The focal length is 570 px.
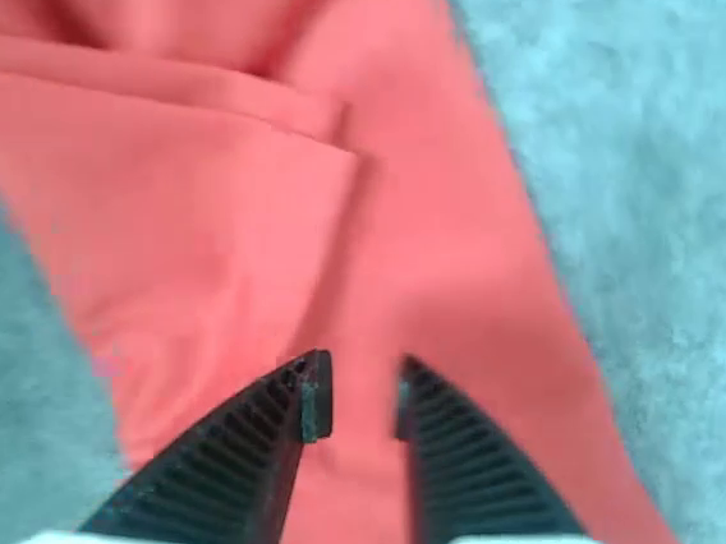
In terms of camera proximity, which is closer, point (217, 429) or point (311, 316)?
point (217, 429)

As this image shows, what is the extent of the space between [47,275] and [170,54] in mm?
73

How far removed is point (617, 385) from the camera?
19.4 centimetres

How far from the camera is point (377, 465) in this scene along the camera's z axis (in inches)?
7.64

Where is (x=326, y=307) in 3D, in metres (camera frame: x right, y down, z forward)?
(-0.011, 0.010, 0.169)

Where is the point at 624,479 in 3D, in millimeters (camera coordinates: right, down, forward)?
(91, 72, 200)

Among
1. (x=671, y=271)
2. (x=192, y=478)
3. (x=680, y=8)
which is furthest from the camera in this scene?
(x=671, y=271)

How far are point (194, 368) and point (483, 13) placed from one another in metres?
0.132

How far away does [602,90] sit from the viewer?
163 millimetres

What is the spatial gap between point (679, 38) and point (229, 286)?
14.6 centimetres

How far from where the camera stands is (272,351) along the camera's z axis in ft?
0.561

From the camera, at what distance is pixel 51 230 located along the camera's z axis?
0.164 m

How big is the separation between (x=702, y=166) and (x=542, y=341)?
71mm

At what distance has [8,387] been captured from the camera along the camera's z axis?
0.180 meters

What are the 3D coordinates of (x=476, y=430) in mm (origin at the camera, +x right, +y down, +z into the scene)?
(21, 29, 105)

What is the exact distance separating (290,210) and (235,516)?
0.322ft

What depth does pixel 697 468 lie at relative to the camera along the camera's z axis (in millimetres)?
207

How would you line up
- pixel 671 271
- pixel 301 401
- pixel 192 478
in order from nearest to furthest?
pixel 192 478 < pixel 301 401 < pixel 671 271

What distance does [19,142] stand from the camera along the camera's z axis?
0.156m

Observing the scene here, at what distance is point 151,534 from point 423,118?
4.89 inches

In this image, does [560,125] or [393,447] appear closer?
[560,125]

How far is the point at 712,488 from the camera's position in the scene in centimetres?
21.1

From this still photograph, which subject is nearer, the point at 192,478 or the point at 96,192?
the point at 192,478
